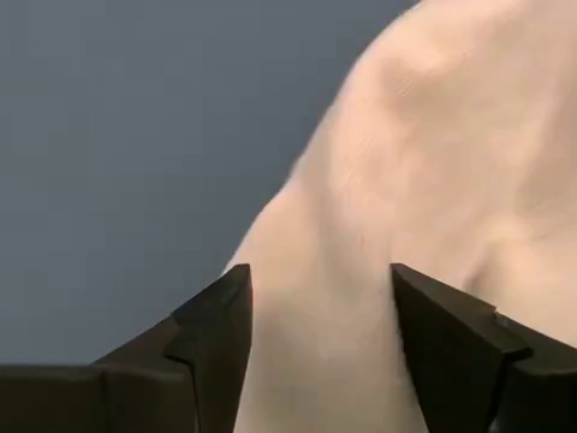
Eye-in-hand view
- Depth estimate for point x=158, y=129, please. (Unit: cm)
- 19cm.
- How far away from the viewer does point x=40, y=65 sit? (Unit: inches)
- 7in.
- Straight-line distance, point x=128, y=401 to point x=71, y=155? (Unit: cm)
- 17cm.
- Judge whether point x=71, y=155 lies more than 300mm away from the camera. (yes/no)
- No.
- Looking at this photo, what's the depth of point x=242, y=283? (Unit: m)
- 0.09m.
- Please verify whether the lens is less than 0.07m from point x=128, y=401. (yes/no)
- Yes.
